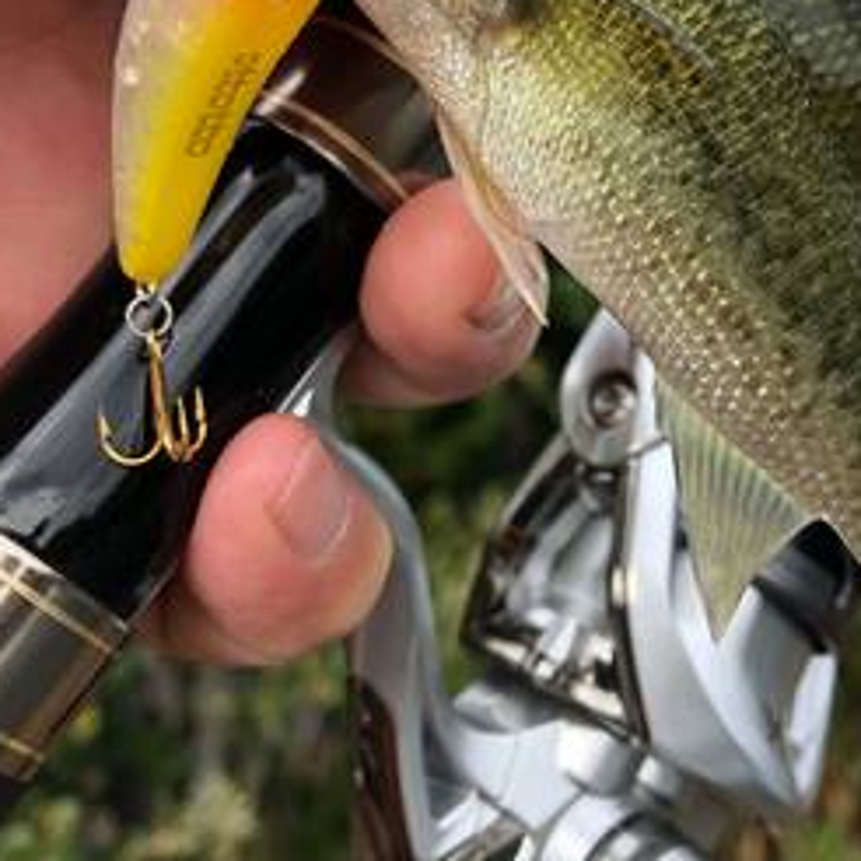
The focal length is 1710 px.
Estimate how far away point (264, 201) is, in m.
0.160
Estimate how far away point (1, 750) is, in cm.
14.1
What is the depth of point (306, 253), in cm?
16.4
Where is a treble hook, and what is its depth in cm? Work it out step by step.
Position in the image: (159, 404)
Endpoints: (141, 292), (173, 460)
Size in the image = sqrt((173 - 141)**2 + (460 - 292)**2) = 171 px
Physical size ~ 1.5 cm
Distance = focal length * physical size / size in the image = 1710 * 1.5 / 171 = 15.0 cm
